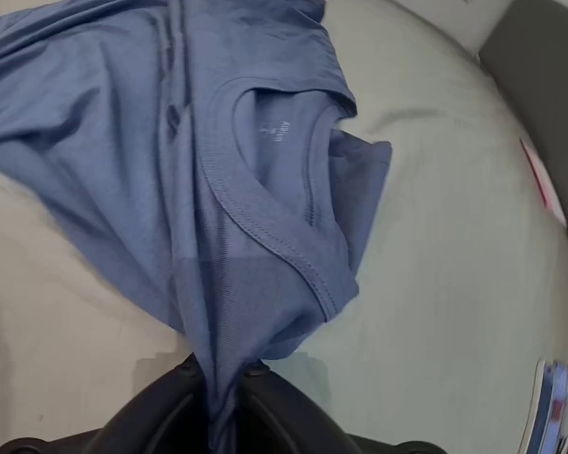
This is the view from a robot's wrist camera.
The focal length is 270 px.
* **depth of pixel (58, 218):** 12.4 cm
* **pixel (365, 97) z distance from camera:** 27.8 cm
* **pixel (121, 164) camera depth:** 14.0 cm
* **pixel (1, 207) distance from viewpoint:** 11.6 cm
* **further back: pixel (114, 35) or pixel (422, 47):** pixel (422, 47)
